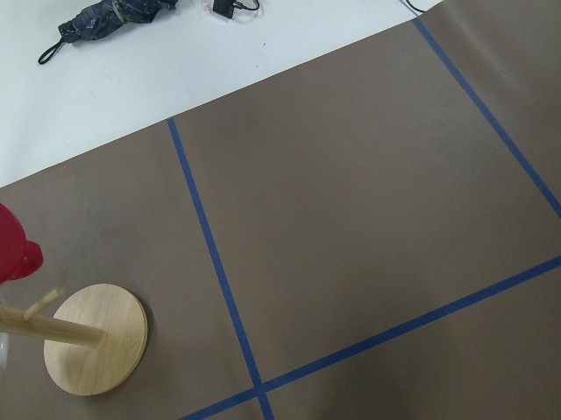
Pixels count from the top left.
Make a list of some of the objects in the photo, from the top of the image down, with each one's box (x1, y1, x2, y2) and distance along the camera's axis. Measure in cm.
red mug: [0, 203, 43, 284]; 26.2 cm
wooden mug tree: [0, 204, 147, 396]; 47.3 cm

